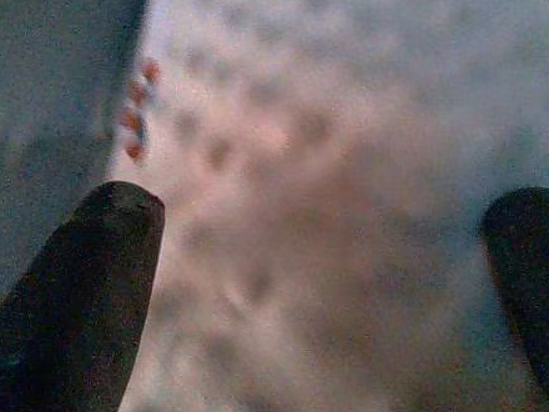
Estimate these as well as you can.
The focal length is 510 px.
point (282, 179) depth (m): 0.117
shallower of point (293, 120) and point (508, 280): point (508, 280)
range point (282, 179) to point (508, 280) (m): 0.052
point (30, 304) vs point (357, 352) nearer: point (30, 304)
